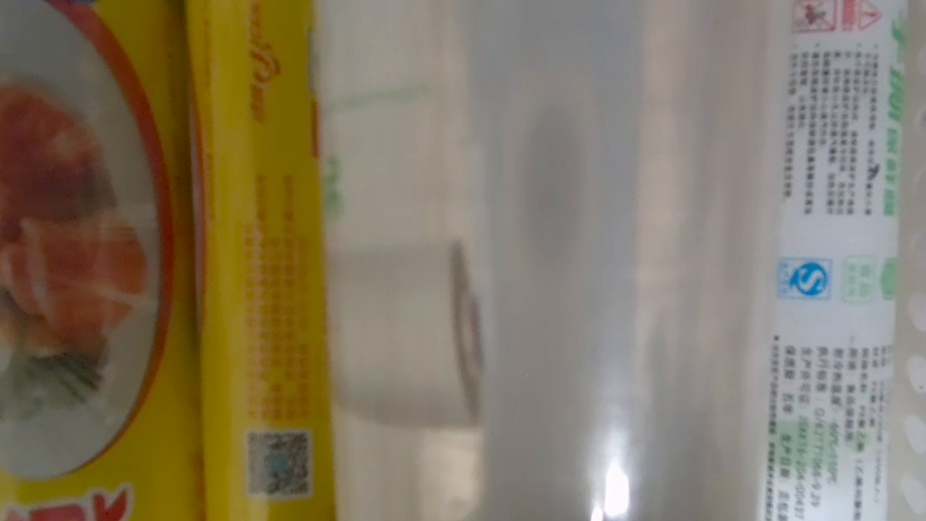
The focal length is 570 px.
estimated width of the barcode located at [279, 451]: 0.4 in
